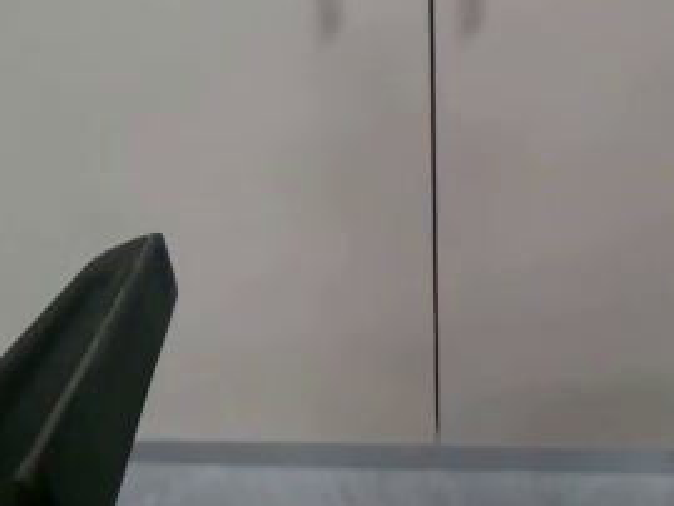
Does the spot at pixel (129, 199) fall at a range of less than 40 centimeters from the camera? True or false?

False.

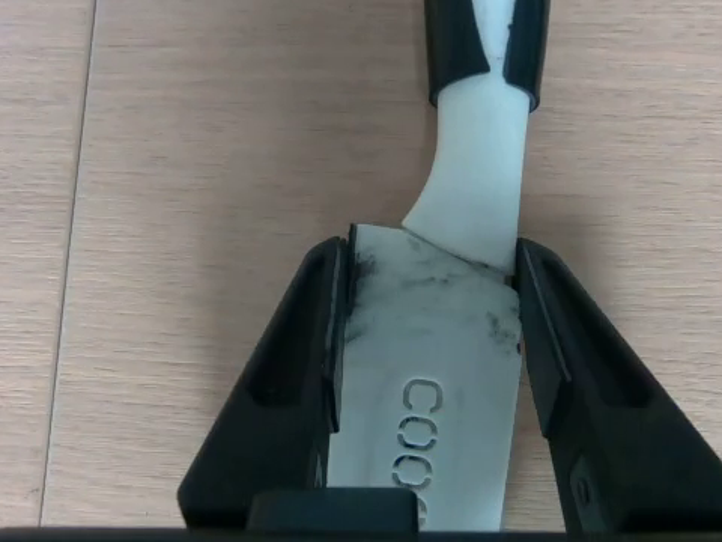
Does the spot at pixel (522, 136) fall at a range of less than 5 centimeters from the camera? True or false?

False.

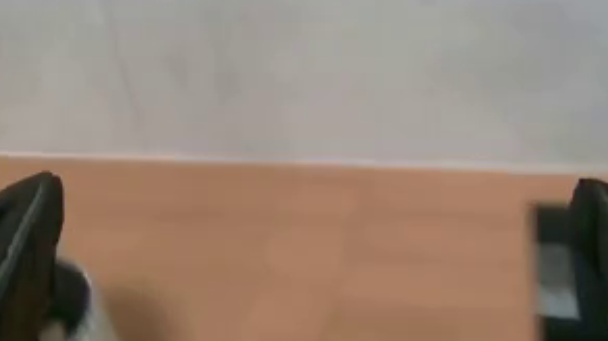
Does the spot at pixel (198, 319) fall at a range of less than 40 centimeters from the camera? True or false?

False.

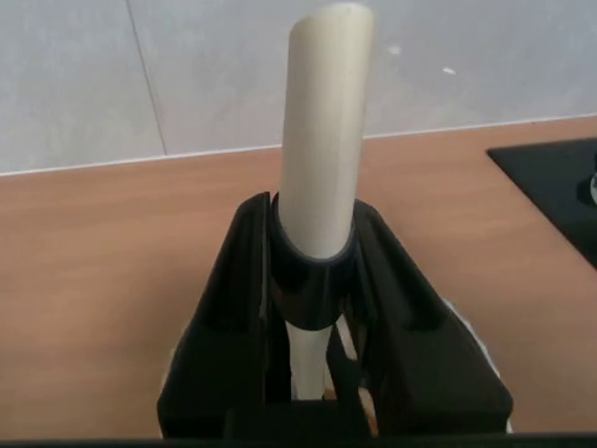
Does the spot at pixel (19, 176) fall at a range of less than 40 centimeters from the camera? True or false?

False.

